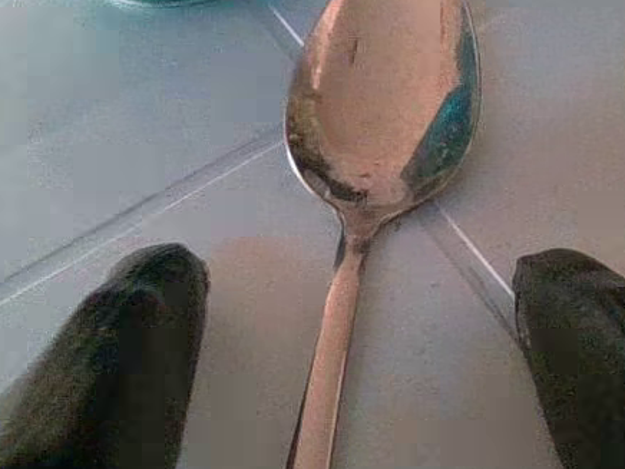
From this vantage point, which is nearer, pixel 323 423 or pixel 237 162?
pixel 323 423

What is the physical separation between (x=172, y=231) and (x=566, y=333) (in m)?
0.08

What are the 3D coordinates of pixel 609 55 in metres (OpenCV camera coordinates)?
(0.075, -0.045, 0.141)

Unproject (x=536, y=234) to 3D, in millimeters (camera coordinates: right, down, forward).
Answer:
(45, 0, 112)

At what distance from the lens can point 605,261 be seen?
107 millimetres

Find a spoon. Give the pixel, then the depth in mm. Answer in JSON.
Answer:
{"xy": [363, 175], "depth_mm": 117}

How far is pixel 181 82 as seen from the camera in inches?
6.01

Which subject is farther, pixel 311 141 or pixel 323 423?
pixel 311 141

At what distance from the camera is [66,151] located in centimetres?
14.2

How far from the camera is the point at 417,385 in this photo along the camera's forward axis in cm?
9.7

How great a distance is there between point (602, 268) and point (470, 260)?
2.8cm

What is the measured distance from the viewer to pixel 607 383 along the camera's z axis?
0.07 meters

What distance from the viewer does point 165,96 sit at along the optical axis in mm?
150

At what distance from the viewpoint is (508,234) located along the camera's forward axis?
113 mm

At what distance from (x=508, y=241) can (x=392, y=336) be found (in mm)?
31

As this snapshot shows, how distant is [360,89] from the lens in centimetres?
12.2

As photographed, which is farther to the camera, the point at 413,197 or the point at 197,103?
the point at 197,103

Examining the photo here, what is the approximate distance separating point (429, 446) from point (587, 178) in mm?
67
